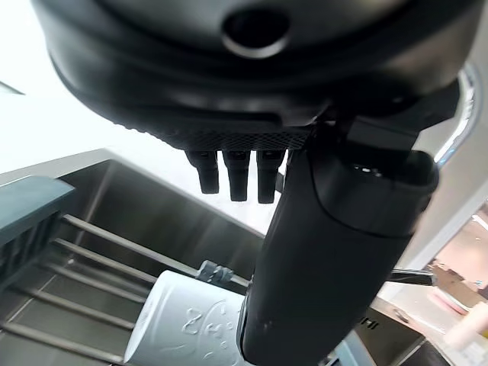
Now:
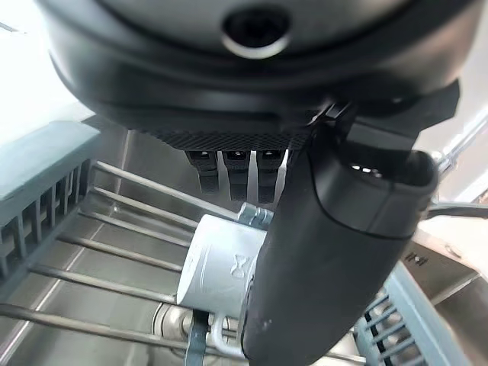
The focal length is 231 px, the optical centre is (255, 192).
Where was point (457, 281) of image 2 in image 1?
[406, 348]
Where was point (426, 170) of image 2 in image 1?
on the gripper
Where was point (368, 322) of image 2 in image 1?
out of view
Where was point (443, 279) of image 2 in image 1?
[395, 345]
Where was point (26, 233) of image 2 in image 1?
out of view
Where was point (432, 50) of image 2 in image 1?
on the gripper
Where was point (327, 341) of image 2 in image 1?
on the gripper
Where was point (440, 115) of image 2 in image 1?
on the gripper
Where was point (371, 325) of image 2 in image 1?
out of view
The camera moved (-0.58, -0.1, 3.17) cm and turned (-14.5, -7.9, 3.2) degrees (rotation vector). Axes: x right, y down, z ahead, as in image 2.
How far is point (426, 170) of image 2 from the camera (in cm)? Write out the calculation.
Same point in image 1: it moves with the camera, so can't triangulate
Depth ≈ 5.6 cm
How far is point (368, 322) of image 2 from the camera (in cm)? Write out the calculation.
Same point in image 1: out of view, so can't triangulate
Depth ≈ 26.5 cm
